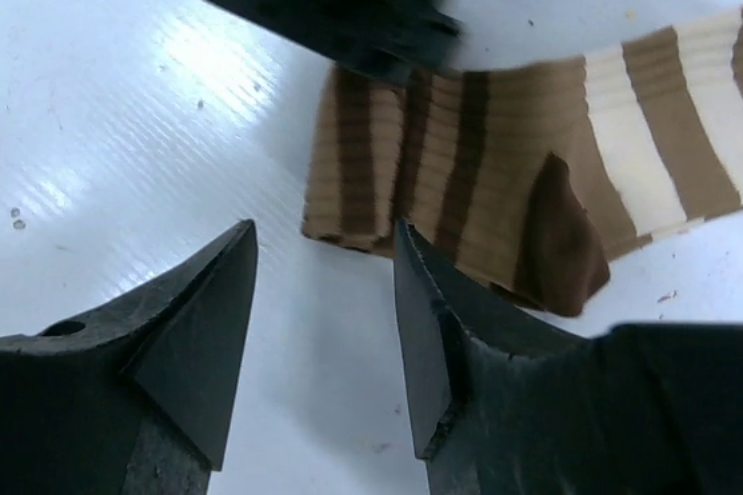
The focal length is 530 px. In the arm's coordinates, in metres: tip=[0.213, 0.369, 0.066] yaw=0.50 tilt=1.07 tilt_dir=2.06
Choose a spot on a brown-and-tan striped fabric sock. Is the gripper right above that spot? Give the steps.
Brown-and-tan striped fabric sock: pixel (539, 171)
Spot straight below the gripper: (328, 246)
Offset right in the picture: about 0.077 m
Offset up in the picture: about 0.026 m
Picture right, in the arm's axes = (cos(yaw), sin(yaw)) = (cos(0.50), sin(0.50)) = (0.878, 0.479)
Picture up, in the arm's axes = (-sin(yaw), cos(yaw)) = (-0.479, 0.878)
Move = offset right * picture right + offset up * picture up = 0.077 * (0.878, 0.479) + 0.026 * (-0.479, 0.878) = (0.055, 0.060) m
Goal = tip + move = (0.213, 0.369) + (0.055, 0.060) = (0.268, 0.429) m
Distance to move = sqrt(0.055^2 + 0.060^2) = 0.081 m
Lined up (within 0.02 m)? 0.081 >= 0.02, so no
